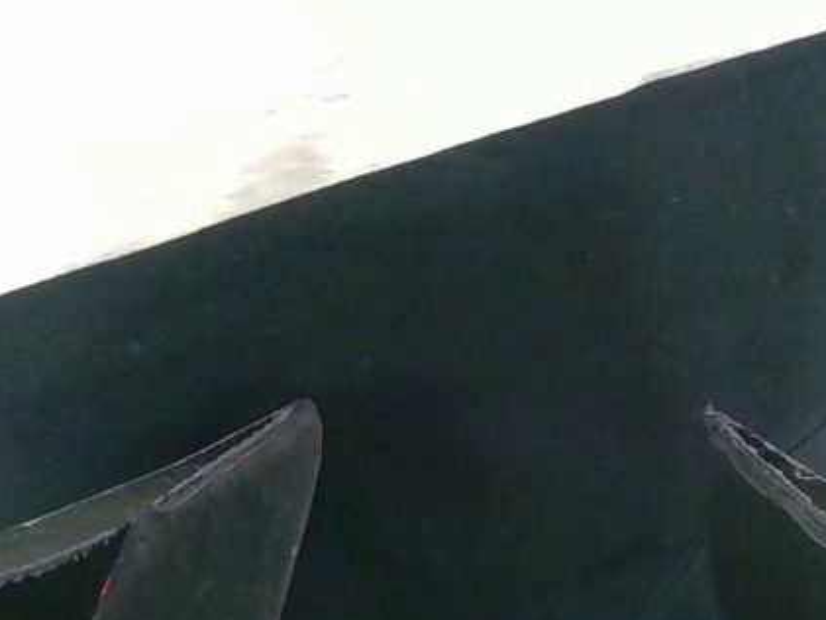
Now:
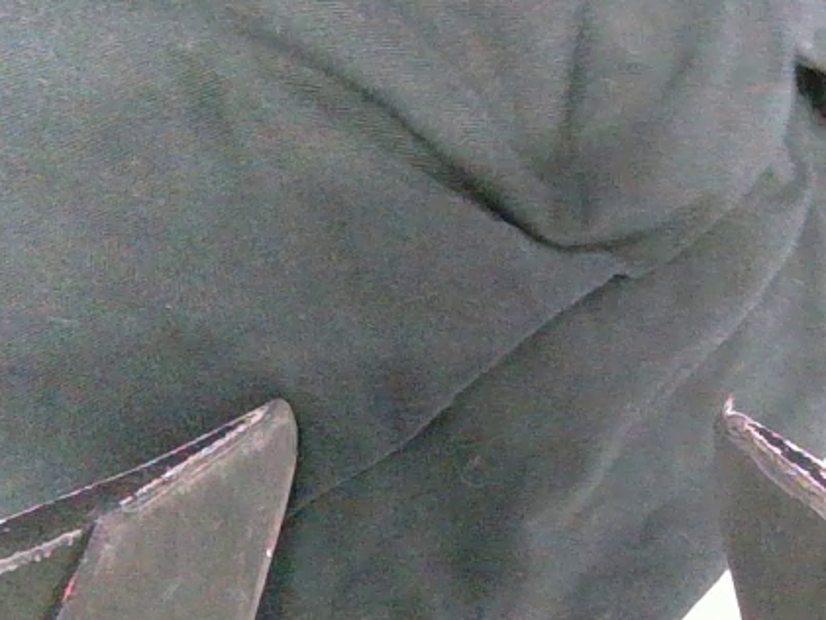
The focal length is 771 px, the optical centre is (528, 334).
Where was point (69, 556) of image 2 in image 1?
on the gripper
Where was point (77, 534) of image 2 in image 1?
on the gripper
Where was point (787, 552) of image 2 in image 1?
on the gripper
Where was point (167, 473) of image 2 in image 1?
on the gripper
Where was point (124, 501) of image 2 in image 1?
on the gripper
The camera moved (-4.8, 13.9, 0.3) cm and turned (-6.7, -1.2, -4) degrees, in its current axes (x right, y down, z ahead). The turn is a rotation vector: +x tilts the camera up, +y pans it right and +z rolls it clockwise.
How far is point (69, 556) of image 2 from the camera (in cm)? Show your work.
In image 1: it moves with the camera, so can't triangulate
Depth ≈ 7.9 cm
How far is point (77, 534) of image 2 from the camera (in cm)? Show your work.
In image 1: it moves with the camera, so can't triangulate
Depth ≈ 8.4 cm
